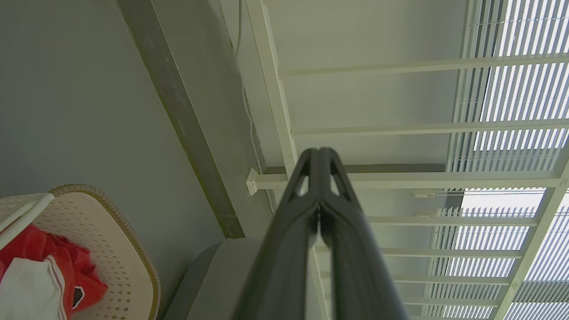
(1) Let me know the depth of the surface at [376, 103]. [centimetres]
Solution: 102.1
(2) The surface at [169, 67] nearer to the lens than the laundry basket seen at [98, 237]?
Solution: No.
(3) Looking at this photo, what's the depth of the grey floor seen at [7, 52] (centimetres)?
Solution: 40.7
